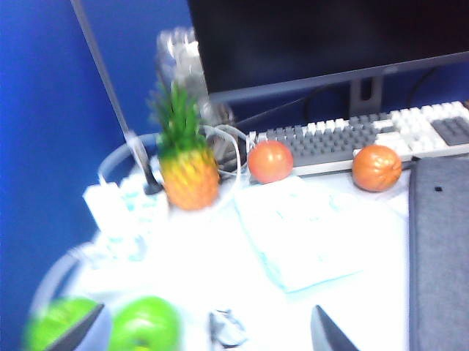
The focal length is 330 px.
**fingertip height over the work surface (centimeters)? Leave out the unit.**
27.4

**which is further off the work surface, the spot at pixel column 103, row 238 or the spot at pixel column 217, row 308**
spot at pixel column 103, row 238

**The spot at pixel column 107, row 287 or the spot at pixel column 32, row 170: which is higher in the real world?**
spot at pixel column 32, row 170

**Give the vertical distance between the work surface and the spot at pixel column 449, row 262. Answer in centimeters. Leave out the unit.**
2.2

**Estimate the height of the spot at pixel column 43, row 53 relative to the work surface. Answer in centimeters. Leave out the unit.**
28.9

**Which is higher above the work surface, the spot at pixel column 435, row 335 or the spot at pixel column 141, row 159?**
spot at pixel column 141, row 159

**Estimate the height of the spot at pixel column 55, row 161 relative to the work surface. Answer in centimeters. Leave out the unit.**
15.3

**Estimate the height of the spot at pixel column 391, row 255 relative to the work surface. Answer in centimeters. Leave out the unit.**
0.0

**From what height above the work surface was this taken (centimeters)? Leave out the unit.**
35.5

